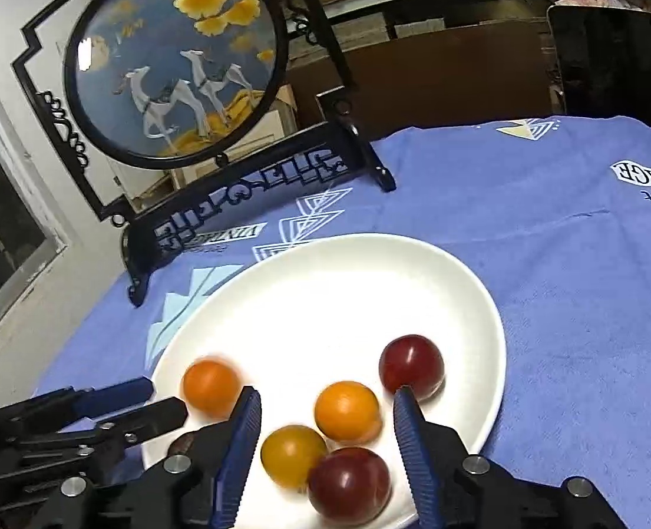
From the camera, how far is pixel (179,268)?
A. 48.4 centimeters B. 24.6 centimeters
A

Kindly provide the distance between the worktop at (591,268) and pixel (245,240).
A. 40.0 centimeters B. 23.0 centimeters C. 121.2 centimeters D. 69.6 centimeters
A

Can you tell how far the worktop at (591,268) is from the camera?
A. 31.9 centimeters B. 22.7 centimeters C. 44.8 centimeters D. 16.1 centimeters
B

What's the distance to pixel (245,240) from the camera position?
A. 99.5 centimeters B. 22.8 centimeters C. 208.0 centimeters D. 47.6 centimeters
D

